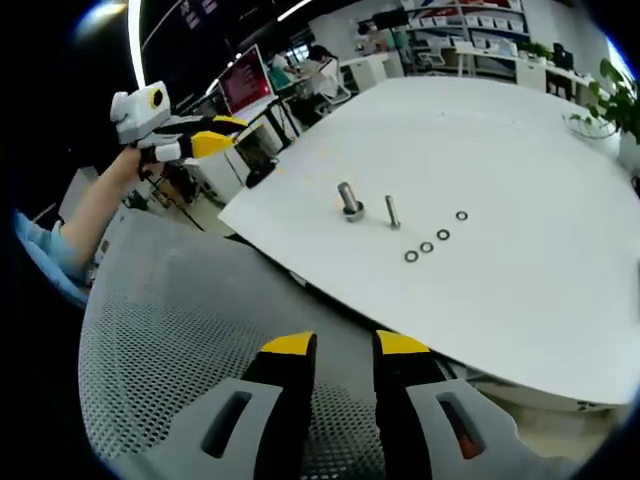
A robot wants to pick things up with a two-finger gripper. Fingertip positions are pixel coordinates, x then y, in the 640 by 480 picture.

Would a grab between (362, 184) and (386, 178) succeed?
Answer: No

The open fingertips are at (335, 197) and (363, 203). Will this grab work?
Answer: Yes

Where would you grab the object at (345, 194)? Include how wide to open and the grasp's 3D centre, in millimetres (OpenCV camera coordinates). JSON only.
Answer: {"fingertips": [[339, 206], [359, 194]], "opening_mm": 37, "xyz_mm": [25, -62, 332]}

